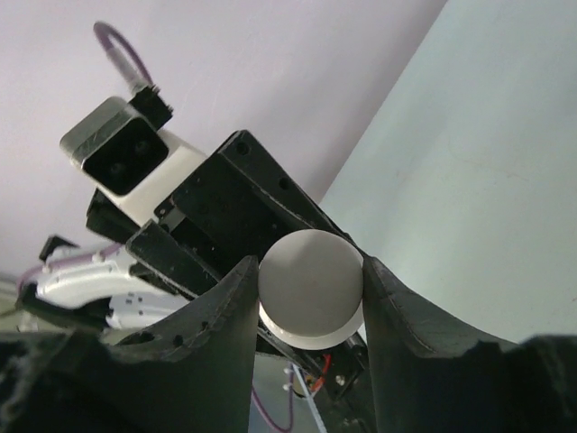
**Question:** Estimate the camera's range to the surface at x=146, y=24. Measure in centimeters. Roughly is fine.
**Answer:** 65 centimeters or so.

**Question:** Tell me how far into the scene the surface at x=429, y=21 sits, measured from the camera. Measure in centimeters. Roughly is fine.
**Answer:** It's about 77 centimeters away.

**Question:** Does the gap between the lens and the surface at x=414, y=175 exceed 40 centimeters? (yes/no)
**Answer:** Yes

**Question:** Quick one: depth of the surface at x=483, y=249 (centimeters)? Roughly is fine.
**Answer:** 47 centimeters.

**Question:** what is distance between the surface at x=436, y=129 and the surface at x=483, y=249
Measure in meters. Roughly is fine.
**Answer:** ~0.24 meters

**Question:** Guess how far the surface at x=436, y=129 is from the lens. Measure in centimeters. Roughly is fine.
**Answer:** Around 62 centimeters.

